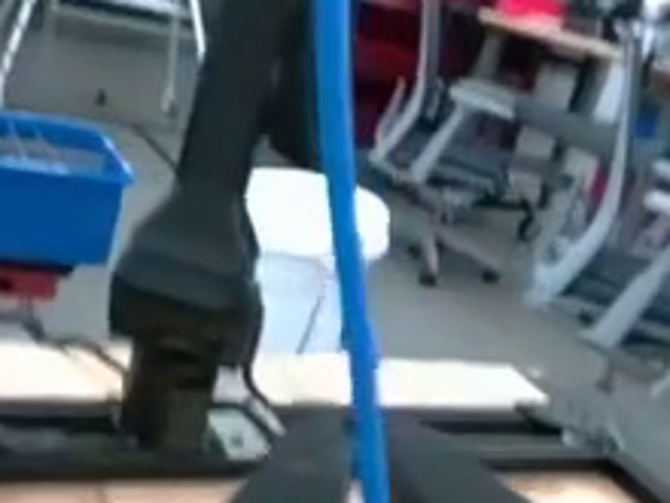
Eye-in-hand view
The 3D distance between the spot at pixel (373, 153) and the spot at pixel (379, 59) comes to three feet.
From the spot at pixel (172, 370) to the spot at pixel (494, 71) it is thirteen feet.
distance from the spot at pixel (546, 123) to the spot at pixel (546, 214) is roughly two feet
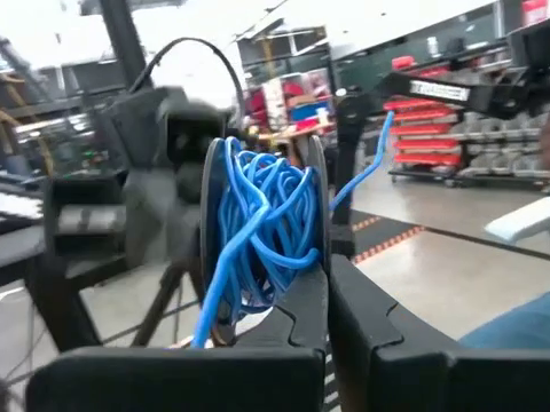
The 3D distance between the spot at pixel (405, 334) and the spot at pixel (497, 176) comes to twelve feet.
From the spot at pixel (9, 309) to the spot at pixel (124, 393) it is thirteen feet.
distance from the spot at pixel (280, 173) to the spot at pixel (422, 62) is roughly thirteen feet
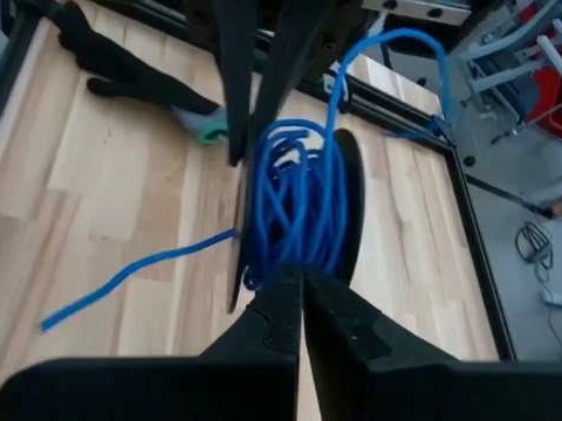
The 3D distance between the spot at pixel (523, 42) and the spot at pixel (272, 276) comes to eight feet.
From the spot at pixel (275, 275) to the spot at pixel (528, 84) it is nine feet.
distance from the spot at pixel (327, 299) to the spot at pixel (519, 316) is roughly eight feet
